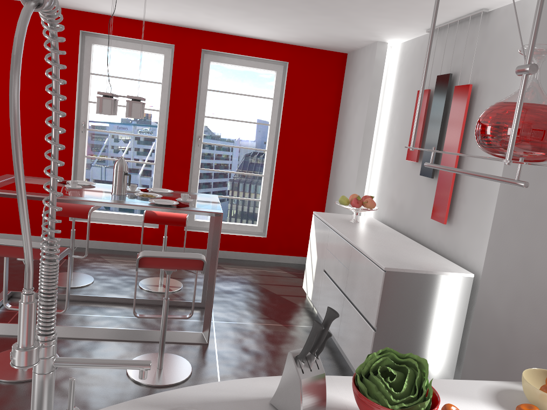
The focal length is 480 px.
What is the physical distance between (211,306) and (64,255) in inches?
43.2

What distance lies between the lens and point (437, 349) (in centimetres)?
310

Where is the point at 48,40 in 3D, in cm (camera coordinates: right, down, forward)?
(-38, -28, 81)

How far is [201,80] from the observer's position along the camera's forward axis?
18.2 feet

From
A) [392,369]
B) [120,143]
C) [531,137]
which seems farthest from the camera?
[120,143]

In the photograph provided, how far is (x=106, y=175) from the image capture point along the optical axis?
18.3 feet

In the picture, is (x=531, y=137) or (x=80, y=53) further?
(x=80, y=53)

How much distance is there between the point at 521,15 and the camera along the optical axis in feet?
9.65

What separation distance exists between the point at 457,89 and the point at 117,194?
8.56ft

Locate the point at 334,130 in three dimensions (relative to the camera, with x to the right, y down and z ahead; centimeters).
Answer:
(74, -90, 578)

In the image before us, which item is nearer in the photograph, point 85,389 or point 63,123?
point 85,389

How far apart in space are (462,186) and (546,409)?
2.17 m

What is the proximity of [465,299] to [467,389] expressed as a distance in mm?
1624

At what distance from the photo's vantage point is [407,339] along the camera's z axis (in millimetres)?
3045

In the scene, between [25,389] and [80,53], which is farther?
[80,53]

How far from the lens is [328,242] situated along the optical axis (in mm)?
4102

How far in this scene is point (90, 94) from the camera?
5376 mm

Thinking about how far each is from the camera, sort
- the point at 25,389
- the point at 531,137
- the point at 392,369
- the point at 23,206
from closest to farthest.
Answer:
1. the point at 23,206
2. the point at 531,137
3. the point at 392,369
4. the point at 25,389

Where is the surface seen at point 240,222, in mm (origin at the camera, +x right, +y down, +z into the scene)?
(-414, 220, 5919)

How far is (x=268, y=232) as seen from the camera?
5873 mm

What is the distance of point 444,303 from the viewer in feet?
9.98

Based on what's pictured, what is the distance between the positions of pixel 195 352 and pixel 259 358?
455 mm

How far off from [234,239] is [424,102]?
284 centimetres
